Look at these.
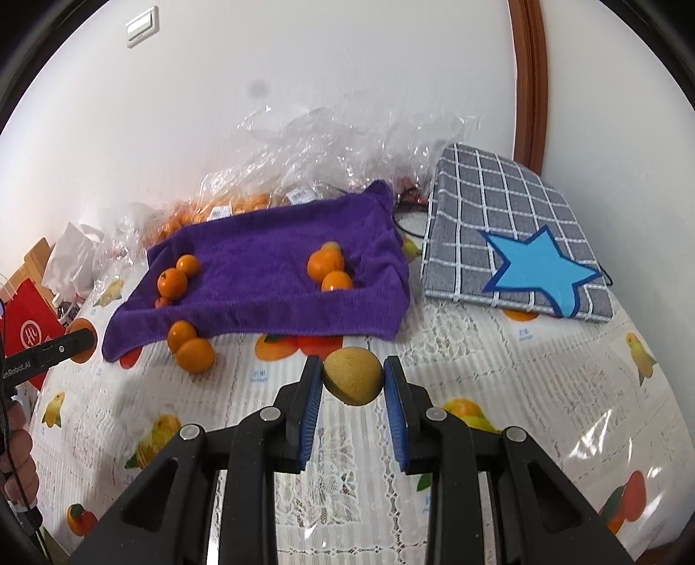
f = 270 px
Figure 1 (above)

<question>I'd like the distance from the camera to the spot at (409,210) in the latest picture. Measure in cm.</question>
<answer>Estimated at 40.8 centimeters.</answer>
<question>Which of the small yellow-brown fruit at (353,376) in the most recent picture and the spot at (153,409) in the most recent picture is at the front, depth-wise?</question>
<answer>The small yellow-brown fruit at (353,376) in the most recent picture, by the look of it.</answer>
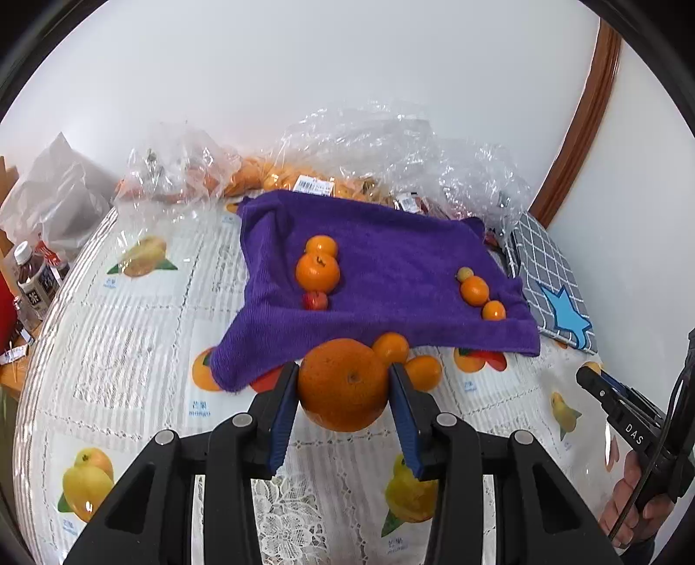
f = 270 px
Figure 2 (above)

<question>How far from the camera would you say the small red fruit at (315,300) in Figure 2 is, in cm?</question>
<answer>Depth: 23.4 centimeters.</answer>
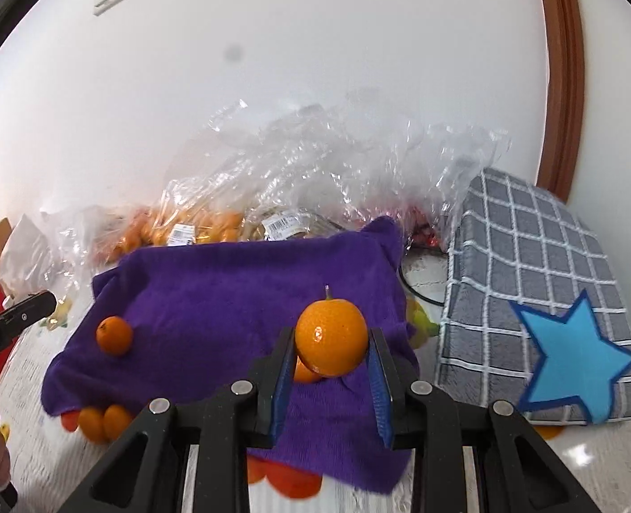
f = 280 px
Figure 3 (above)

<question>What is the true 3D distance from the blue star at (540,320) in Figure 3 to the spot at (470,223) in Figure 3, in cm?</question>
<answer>The distance is about 12.5 centimeters.</answer>
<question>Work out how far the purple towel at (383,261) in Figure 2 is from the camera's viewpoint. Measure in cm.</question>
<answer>Close to 33.1 centimeters.</answer>
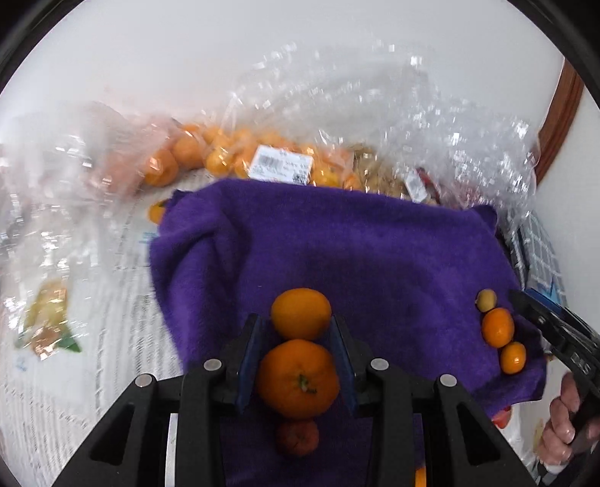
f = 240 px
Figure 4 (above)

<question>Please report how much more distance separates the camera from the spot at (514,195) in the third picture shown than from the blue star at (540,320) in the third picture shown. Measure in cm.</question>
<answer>The spot at (514,195) in the third picture shown sits 9.3 centimeters further back.</answer>
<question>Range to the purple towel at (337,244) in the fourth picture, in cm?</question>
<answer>Around 19.9 centimeters.</answer>
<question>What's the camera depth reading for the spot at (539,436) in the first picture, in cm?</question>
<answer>Looks like 14.3 centimeters.</answer>
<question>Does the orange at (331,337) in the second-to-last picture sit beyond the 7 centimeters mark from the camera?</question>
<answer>Yes</answer>
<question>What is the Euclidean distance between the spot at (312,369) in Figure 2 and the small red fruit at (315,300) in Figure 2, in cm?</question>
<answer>Roughly 13.2 centimeters in a straight line.</answer>
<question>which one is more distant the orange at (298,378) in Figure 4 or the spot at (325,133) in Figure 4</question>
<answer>The farther one is the spot at (325,133) in Figure 4.</answer>
